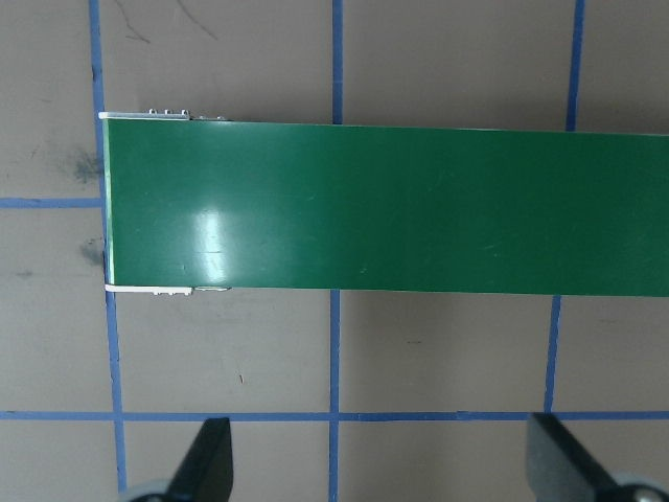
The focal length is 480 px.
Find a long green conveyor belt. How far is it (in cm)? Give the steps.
Position in the image: (220, 204)
Endpoints: (385, 288), (388, 127)
Size in the image = sqrt((388 - 385)^2 + (288 - 127)^2) = 161 px
Real size ≈ 14.6 cm
Distance = focal length * real size / size in the image = 480 * 14.6 / 161 = 43.5 cm
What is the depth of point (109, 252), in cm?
44.3
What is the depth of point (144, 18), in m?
0.48
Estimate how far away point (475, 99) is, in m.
0.49
